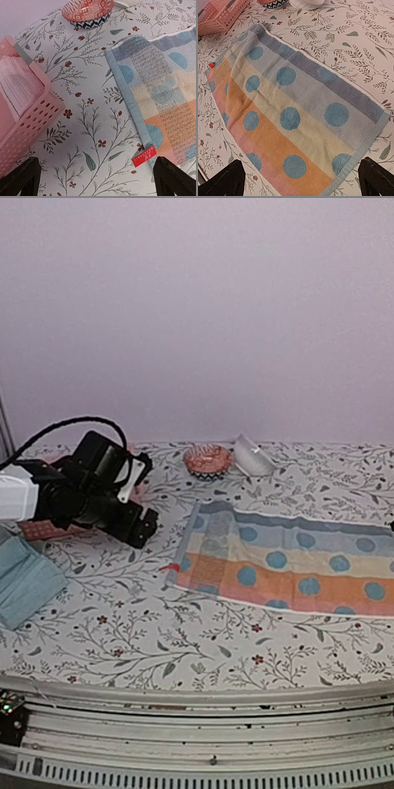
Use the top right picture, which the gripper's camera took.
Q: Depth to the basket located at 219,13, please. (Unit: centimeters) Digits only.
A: 38.2
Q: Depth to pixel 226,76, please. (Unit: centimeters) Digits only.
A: 36.3
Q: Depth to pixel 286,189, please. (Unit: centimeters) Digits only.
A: 22.1
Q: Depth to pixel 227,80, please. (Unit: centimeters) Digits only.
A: 35.4
